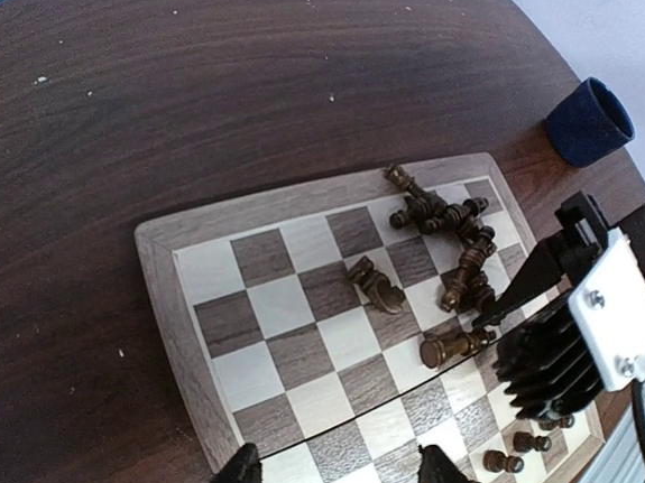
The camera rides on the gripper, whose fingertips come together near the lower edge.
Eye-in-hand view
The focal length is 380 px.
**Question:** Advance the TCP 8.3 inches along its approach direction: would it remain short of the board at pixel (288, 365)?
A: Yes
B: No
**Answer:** B

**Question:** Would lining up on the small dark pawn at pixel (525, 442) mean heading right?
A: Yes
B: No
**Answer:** A

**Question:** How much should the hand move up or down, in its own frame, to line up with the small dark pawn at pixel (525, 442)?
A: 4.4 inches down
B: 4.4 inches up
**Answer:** A

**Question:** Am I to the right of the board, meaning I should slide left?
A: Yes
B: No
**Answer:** A

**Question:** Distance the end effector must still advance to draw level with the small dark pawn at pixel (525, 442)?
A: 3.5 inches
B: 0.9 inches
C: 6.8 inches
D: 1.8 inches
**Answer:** A

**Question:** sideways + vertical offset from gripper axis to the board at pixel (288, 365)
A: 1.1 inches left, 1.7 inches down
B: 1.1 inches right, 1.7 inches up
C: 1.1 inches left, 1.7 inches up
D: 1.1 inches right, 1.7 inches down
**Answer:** A

